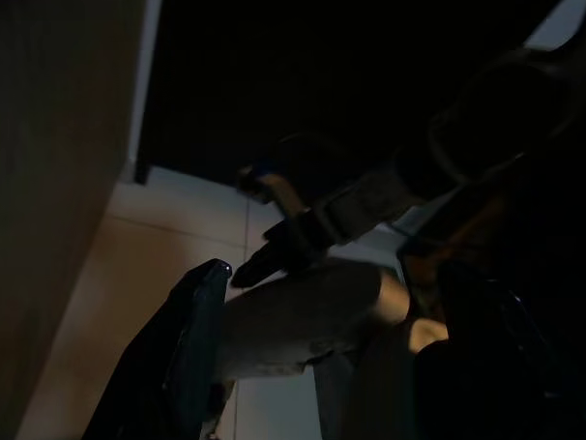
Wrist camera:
The real-world distance between pixel column 483, row 174 and pixel column 349, row 297 is approximately 14 centimetres.
The real-world distance between pixel column 324, row 278 and pixel column 299, row 278 is approximately 3 centimetres.
The real-world distance between pixel column 465, row 174 and pixel column 73, row 311 is approximately 85 centimetres.
The camera's distance to pixel column 205, row 384 comes out to 9 centimetres.
From the viewpoint of this photo, pixel column 299, row 278 is 35 centimetres away.
Relative to the camera, pixel column 483, row 174 sits at a depth of 30 centimetres.
The depth of pixel column 465, row 174 is 31 centimetres.
